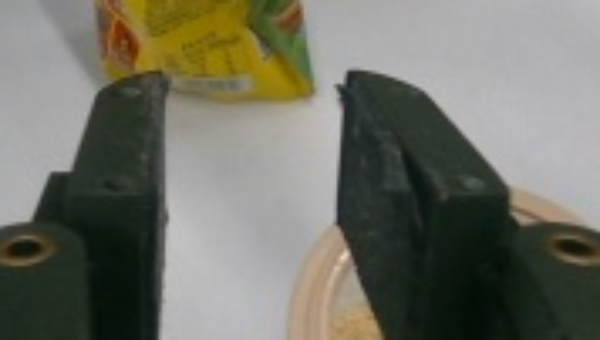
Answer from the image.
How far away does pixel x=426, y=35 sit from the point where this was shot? 33.6 cm
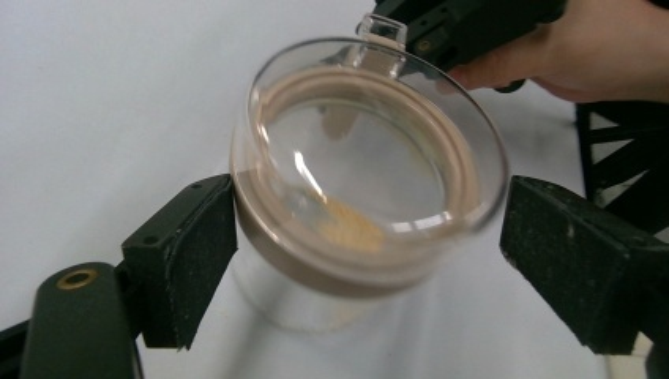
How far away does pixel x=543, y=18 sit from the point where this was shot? 15.3 cm
